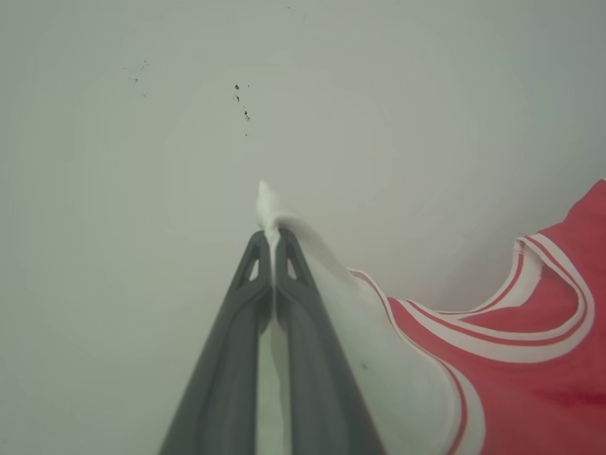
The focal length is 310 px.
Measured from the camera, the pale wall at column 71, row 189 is 276 mm away.
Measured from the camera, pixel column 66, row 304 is 288 mm away.
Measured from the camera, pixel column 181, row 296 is 309 mm away.
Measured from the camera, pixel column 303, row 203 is 323 mm away.
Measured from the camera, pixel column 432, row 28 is 328 mm away.
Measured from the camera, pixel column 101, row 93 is 271 mm away.
